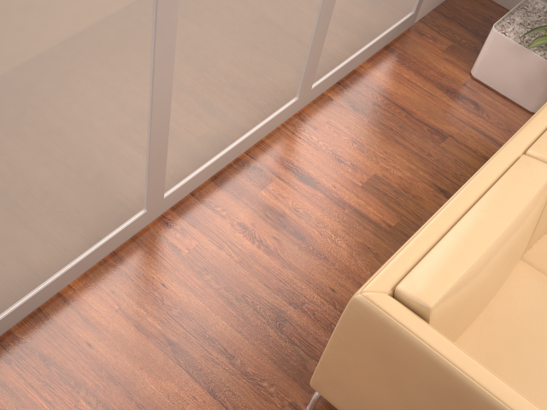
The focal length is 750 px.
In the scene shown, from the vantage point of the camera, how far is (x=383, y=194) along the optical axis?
11.7 ft

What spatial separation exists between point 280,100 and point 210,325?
1162 mm

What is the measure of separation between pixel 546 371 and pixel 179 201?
164cm

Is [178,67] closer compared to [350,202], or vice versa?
[178,67]

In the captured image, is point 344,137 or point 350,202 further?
point 344,137

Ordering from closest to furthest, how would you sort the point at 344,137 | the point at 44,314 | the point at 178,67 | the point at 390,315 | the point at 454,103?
the point at 390,315
the point at 178,67
the point at 44,314
the point at 344,137
the point at 454,103

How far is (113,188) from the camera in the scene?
280 cm

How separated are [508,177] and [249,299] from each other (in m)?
1.11

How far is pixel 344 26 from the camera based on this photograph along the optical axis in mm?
3632

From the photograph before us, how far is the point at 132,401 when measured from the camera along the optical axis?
2711mm

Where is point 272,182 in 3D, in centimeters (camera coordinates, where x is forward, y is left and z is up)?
(350, 1, 10)

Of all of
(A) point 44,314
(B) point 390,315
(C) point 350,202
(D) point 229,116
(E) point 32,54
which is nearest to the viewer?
(E) point 32,54

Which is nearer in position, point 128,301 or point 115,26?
point 115,26

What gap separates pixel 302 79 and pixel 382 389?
1710mm

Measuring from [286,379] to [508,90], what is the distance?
6.95 ft

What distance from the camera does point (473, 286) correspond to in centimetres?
235

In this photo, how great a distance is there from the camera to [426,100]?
403 centimetres

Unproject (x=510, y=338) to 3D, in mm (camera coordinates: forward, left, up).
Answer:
(2668, -820, -466)

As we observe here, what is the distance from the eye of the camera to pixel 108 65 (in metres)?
2.33

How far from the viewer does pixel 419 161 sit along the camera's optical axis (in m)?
3.74

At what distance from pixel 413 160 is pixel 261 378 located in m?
1.44

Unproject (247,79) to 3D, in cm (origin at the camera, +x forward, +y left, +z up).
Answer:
(315, 11, 52)

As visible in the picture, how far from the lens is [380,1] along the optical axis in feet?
12.5
